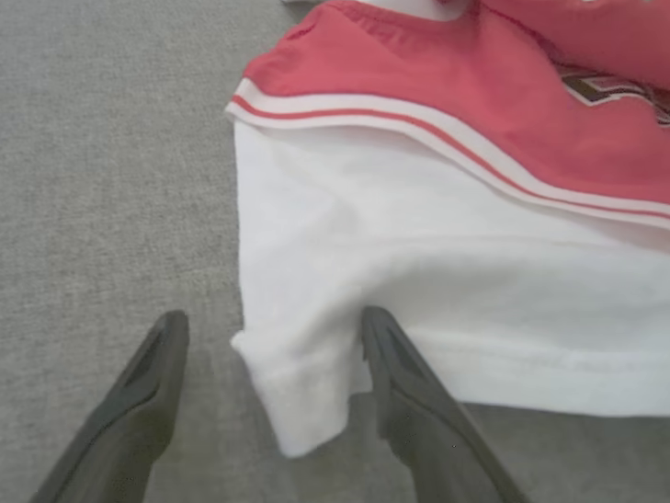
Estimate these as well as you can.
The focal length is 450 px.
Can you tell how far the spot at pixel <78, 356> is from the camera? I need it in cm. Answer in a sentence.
The range from the camera to the spot at pixel <78, 356> is 9.5 cm.
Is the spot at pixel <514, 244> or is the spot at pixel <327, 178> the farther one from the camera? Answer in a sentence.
Between the spot at pixel <514, 244> and the spot at pixel <327, 178>, the more distant from the lens is the spot at pixel <327, 178>.
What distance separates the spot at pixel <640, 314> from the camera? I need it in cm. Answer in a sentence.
The camera is separated from the spot at pixel <640, 314> by 11.6 cm.
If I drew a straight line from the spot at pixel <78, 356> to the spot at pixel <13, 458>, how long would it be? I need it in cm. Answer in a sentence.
The vector from the spot at pixel <78, 356> to the spot at pixel <13, 458> has a length of 2.4 cm.
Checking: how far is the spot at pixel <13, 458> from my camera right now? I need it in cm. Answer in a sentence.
The camera is separated from the spot at pixel <13, 458> by 8.0 cm.
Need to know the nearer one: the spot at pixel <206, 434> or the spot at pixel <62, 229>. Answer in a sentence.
Between the spot at pixel <206, 434> and the spot at pixel <62, 229>, the one that comes first in depth is the spot at pixel <206, 434>.
